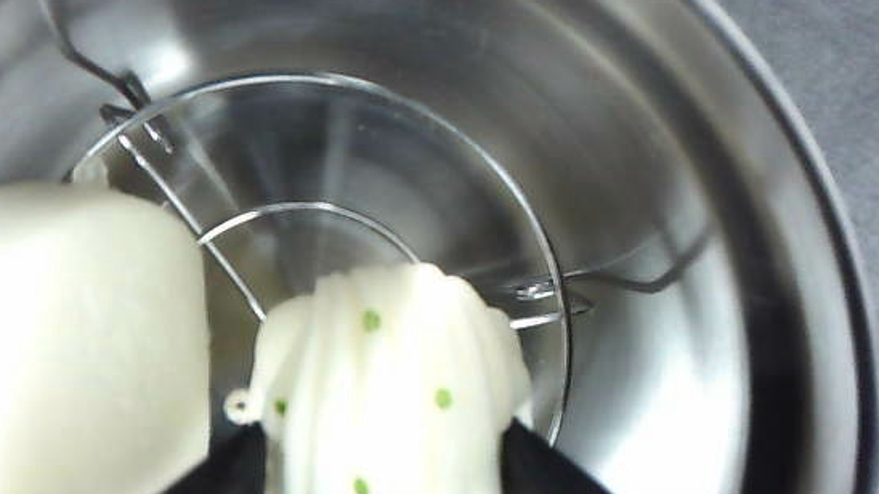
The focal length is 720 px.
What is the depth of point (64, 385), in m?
0.11
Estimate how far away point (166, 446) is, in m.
0.12
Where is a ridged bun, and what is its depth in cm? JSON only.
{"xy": [395, 433], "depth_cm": 10.9}
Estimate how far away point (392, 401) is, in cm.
11.0
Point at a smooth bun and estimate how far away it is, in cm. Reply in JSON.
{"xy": [34, 369], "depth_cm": 10.7}
